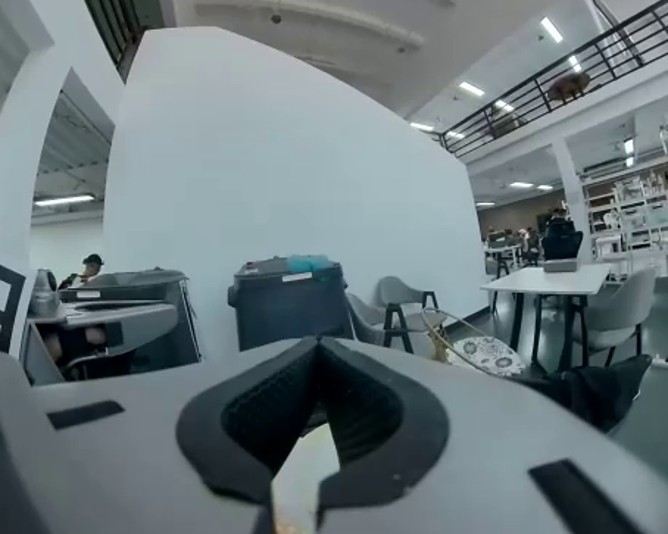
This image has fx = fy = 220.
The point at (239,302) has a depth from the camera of 3 feet.
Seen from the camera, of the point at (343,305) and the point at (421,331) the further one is the point at (421,331).
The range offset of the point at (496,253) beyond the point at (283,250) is 12 feet.
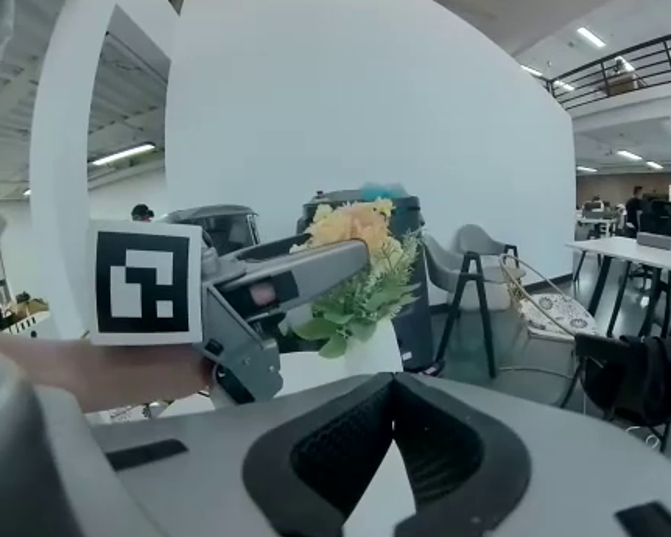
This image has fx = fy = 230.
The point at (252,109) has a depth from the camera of 5 feet.
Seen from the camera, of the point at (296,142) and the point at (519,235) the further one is the point at (519,235).
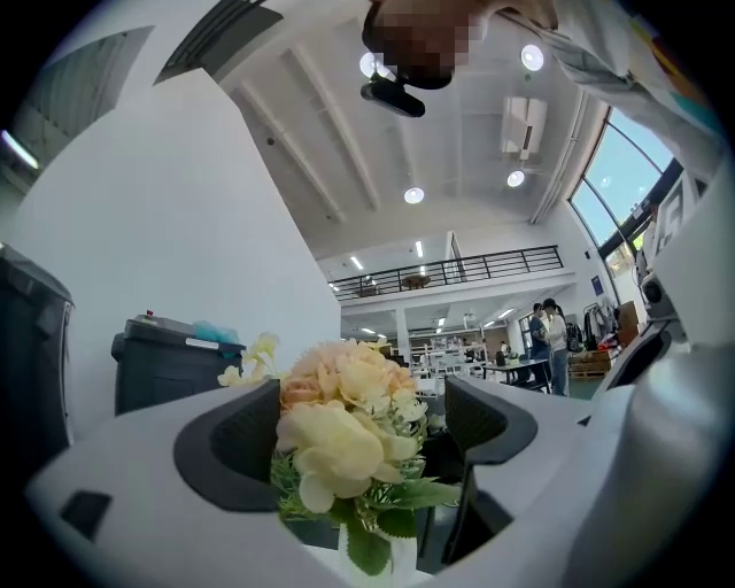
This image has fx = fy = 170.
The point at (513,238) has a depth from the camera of 14 feet.
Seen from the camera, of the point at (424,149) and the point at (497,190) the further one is the point at (497,190).
